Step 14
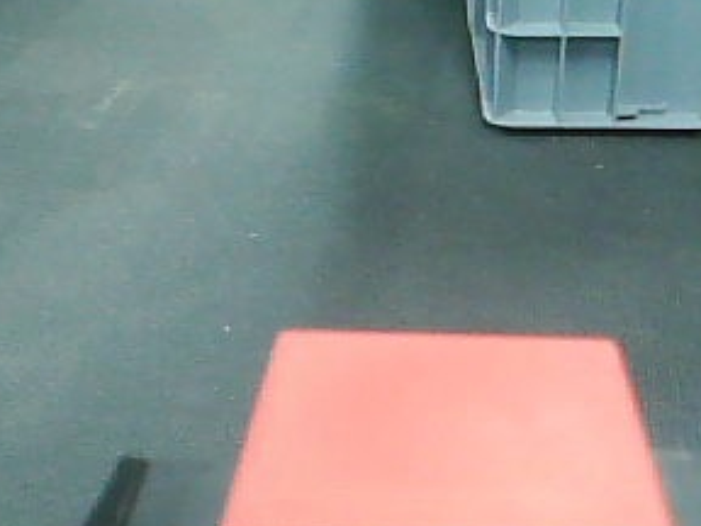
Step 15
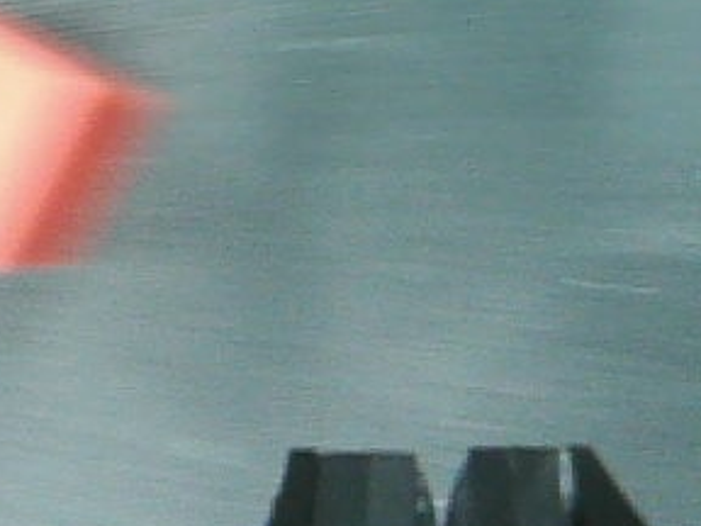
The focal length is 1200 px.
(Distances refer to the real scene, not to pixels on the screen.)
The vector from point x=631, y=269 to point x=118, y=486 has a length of 0.101 meters.
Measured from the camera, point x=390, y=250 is 0.216 meters away.
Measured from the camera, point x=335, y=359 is 0.218 meters away.
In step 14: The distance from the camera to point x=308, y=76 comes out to 0.920 meters.
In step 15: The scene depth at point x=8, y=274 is 0.230 meters.
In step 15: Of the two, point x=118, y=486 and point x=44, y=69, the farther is point x=118, y=486.
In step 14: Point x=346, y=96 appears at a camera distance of 0.885 meters.
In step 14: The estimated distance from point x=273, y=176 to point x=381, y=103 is 0.140 meters.
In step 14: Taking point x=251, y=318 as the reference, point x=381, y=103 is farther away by 0.252 meters.
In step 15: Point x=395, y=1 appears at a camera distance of 0.216 meters.
